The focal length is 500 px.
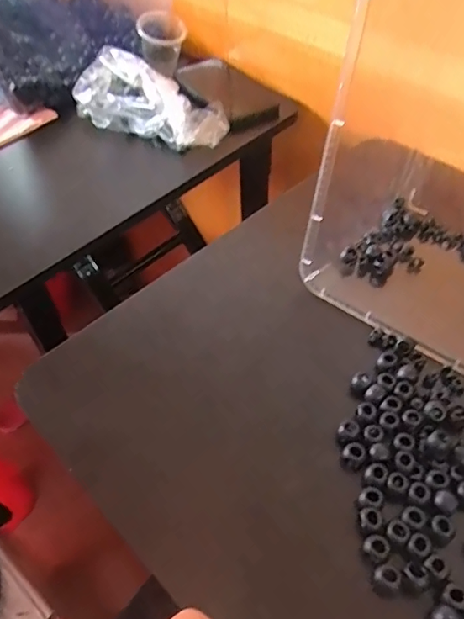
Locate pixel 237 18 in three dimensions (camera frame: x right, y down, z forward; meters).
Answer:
(0.008, -0.418, 0.715)

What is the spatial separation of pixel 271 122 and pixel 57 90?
0.962 feet

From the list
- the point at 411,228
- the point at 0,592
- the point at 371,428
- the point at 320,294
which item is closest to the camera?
the point at 371,428

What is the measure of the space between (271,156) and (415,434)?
0.445 metres

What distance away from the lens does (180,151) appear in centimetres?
59.7

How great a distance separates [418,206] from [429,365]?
18.6 cm

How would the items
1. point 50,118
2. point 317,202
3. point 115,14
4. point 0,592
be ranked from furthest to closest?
point 115,14 > point 50,118 > point 0,592 > point 317,202

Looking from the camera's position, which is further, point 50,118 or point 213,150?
point 50,118

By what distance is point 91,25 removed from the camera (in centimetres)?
77.5

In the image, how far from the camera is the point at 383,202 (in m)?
0.501

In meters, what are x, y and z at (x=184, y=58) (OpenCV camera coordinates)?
(-0.071, -0.374, 0.742)

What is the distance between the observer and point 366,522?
31.2 centimetres

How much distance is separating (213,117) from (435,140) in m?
0.259

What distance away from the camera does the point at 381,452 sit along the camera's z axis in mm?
336

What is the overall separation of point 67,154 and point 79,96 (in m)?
0.072

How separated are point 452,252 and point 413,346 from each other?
0.141 metres

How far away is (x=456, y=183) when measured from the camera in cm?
45.8

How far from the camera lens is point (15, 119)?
665 millimetres

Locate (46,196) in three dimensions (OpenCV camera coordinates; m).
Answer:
(-0.243, -0.148, 0.657)

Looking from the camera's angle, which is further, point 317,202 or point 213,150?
point 213,150

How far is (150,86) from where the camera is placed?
585 mm

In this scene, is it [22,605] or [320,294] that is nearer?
[320,294]

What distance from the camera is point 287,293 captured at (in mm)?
454
